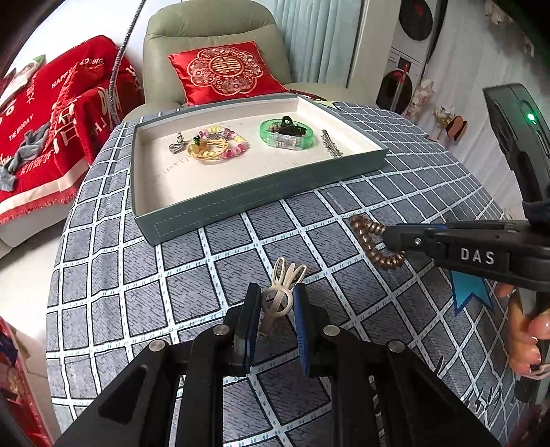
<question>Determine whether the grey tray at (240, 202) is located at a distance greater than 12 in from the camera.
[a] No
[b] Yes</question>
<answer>[a]</answer>
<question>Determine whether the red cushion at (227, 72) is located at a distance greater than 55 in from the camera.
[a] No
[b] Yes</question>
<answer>[a]</answer>
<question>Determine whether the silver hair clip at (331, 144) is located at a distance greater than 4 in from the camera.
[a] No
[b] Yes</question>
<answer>[b]</answer>
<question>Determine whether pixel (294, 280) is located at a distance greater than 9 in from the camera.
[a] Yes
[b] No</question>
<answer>[b]</answer>
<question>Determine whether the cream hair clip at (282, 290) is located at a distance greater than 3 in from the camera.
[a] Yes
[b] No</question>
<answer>[a]</answer>
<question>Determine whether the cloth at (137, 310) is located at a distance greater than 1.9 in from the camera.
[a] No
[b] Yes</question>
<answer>[b]</answer>
